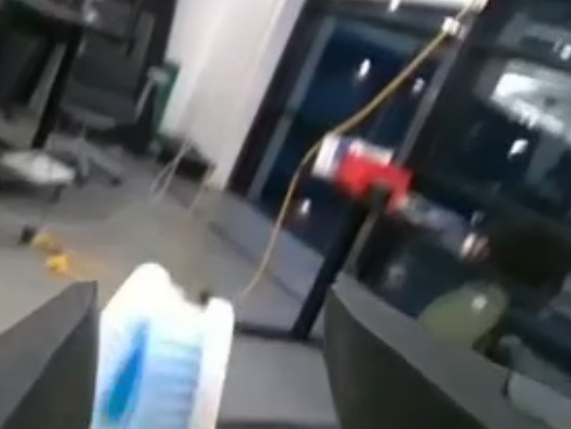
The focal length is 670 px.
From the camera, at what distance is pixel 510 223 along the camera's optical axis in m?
2.367

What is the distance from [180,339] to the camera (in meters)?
0.124

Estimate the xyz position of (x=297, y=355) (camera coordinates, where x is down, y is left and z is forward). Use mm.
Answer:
(622, -39, 3030)

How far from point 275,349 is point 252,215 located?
224.7 centimetres

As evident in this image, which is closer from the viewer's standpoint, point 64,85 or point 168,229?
point 64,85

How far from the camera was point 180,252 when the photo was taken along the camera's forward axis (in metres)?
3.581

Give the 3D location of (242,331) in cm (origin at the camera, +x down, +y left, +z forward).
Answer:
(51.3, 20.2, 297.8)

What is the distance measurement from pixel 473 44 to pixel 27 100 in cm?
282.4

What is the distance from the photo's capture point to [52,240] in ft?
9.585

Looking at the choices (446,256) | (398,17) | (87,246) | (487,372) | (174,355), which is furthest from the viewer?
(398,17)

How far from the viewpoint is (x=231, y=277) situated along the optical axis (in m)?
3.594

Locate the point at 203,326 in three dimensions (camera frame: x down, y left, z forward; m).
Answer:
(0.021, 0.016, 0.127)

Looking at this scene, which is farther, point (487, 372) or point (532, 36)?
point (532, 36)

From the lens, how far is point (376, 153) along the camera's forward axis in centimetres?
287.9

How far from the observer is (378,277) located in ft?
14.711

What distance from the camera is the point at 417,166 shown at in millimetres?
4545

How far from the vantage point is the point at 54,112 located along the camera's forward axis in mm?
3357

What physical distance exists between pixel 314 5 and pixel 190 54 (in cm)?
106.3

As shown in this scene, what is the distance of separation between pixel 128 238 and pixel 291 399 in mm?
1295

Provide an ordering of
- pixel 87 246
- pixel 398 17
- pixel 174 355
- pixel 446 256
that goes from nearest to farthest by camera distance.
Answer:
pixel 174 355, pixel 446 256, pixel 87 246, pixel 398 17

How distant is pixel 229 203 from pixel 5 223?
8.103ft

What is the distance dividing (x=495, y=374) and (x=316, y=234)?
474.7 centimetres

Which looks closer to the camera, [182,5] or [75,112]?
[75,112]
